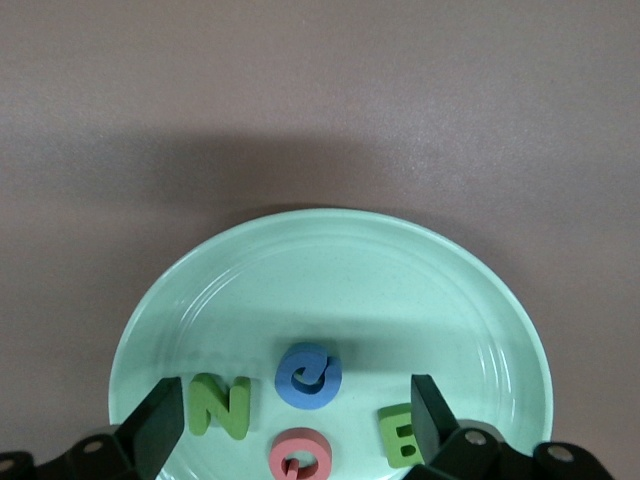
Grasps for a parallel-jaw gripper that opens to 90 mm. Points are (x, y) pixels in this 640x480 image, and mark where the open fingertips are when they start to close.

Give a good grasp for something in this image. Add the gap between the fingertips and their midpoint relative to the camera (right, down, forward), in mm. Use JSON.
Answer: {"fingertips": [[248, 353], [365, 400]], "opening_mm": 62, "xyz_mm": [-7, 67, 190]}

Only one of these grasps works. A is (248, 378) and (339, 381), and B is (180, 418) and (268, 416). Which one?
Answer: B

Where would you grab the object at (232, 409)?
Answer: [[183, 404], [264, 406]]

